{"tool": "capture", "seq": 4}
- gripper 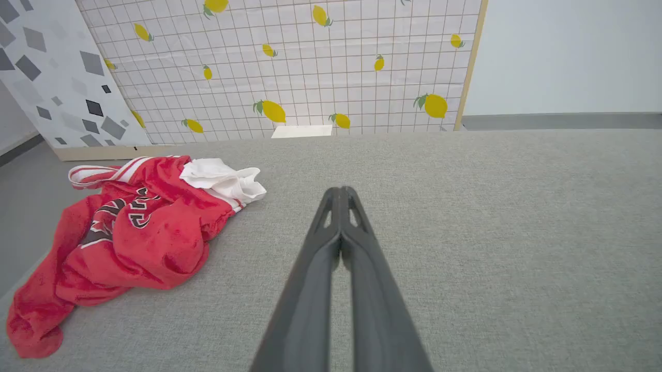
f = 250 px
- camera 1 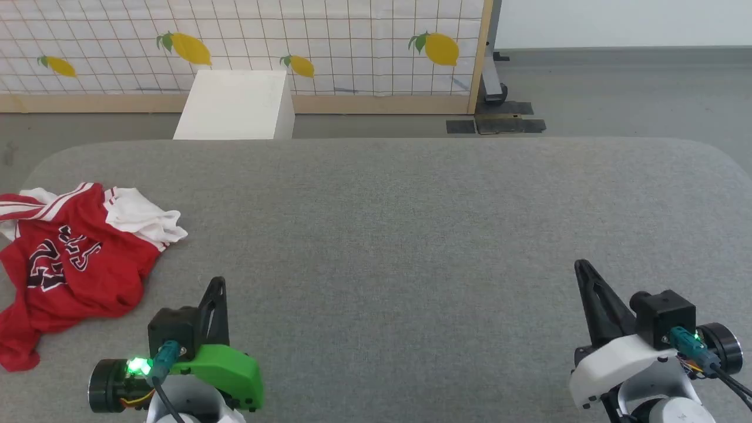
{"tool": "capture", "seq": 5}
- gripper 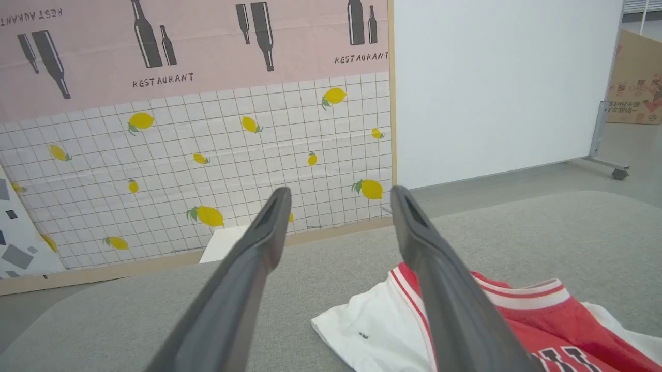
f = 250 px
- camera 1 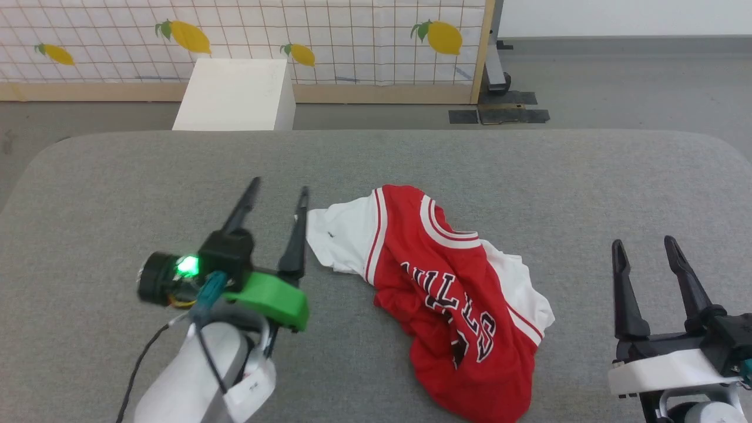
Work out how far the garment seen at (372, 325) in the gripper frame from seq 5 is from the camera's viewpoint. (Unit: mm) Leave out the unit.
251
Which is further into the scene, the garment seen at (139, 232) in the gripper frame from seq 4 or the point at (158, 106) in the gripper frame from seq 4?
point at (158, 106) in the gripper frame from seq 4
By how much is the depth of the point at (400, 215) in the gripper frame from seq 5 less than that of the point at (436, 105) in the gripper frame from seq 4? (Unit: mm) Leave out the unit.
796
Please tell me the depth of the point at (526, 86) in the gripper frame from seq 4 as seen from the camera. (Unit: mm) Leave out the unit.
989
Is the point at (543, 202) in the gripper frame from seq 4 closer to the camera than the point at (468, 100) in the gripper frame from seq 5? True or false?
true
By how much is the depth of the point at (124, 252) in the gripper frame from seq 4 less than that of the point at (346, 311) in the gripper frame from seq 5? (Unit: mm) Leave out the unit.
70
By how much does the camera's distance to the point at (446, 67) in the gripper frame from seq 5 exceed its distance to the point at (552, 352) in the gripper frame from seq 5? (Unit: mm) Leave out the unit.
834
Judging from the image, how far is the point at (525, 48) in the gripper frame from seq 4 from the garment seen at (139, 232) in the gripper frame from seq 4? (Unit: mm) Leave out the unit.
1254
